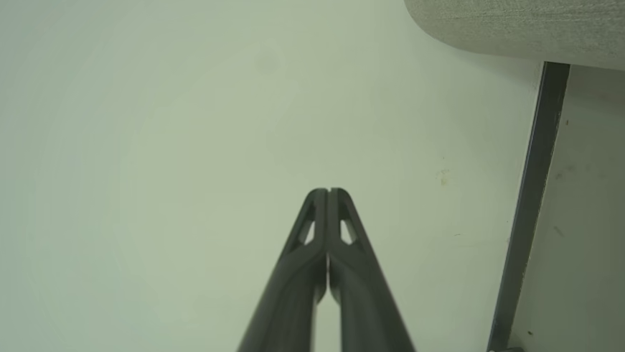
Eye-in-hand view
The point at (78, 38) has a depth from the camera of 0.494 meters.
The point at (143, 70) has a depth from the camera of 0.519 meters.
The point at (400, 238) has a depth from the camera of 0.665 meters.
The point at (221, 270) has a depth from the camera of 0.668 meters.
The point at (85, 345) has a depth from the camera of 0.693 meters.
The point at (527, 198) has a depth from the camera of 0.643 meters.
